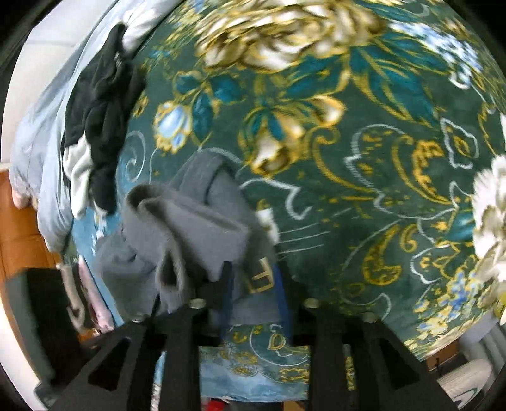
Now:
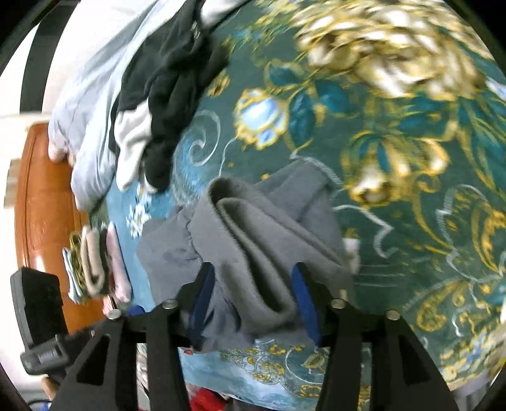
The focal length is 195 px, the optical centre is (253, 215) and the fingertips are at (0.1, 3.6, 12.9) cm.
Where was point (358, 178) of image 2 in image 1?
[256, 152]
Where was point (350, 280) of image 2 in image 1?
[272, 251]
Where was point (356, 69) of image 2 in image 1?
[243, 57]
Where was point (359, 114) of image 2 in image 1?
[248, 96]
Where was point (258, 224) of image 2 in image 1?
[176, 216]
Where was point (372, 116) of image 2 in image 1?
[260, 94]
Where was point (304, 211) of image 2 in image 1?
[206, 193]
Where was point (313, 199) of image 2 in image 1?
[212, 180]
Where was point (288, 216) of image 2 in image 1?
[196, 201]
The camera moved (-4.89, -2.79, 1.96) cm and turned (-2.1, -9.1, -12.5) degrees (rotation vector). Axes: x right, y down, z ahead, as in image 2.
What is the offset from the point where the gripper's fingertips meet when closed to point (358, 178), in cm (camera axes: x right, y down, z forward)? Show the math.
Match in image 1: (256, 152)
Lens distortion: too large to triangulate
Depth: about 15.0 cm
Right of the camera: about 9.2 cm
Down from the camera: about -3.2 cm
Offset = (right, down, depth) - fingertips = (9.2, -3.2, 15.0) - (0.1, 3.6, 12.9) = (9.1, -6.8, 2.1) cm
Between the fingers? no
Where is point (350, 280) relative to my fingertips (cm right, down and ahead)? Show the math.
Match in image 1: (272, 251)
Lens distortion: too large to triangulate
Depth: about 14.2 cm
Right of the camera: about 8.1 cm
Down from the camera: about 5.5 cm
Offset = (right, down, depth) - fingertips = (8.1, 5.5, 14.2) - (0.1, 3.6, 12.9) = (8.0, 1.9, 1.3) cm
Between the fingers? no
